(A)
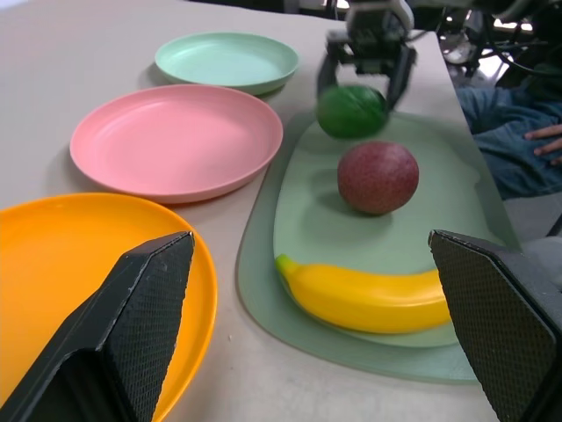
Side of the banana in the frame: right.
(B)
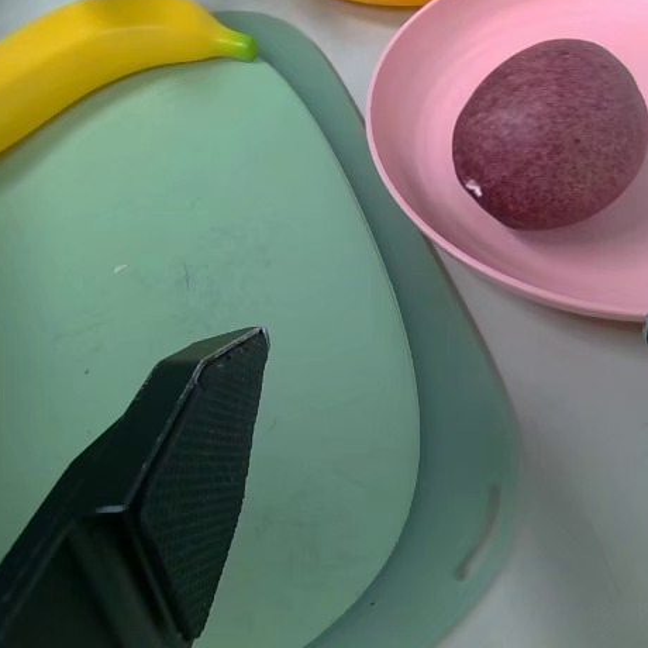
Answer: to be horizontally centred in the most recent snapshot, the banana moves right.
